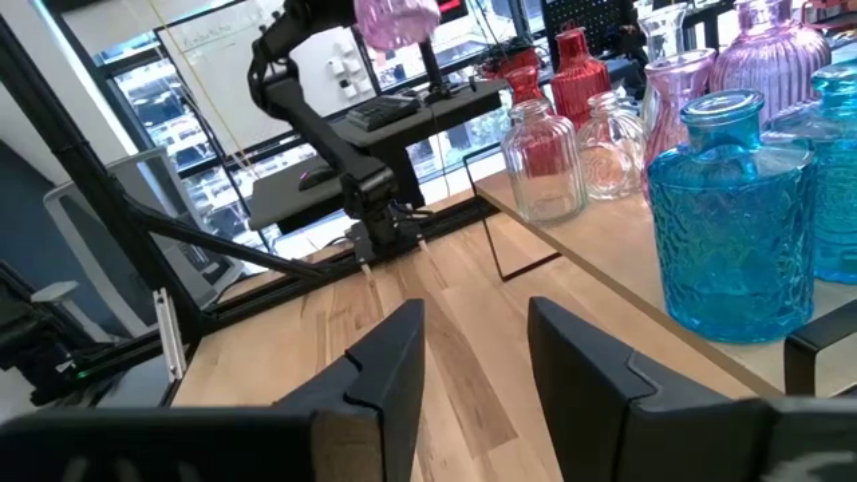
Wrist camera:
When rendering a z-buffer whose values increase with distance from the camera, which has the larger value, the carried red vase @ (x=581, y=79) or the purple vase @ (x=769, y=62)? the carried red vase
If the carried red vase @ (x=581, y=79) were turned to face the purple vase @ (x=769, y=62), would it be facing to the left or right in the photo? right
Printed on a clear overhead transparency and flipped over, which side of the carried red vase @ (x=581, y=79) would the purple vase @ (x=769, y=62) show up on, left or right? left
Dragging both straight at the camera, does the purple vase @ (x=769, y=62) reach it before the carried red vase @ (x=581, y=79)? yes
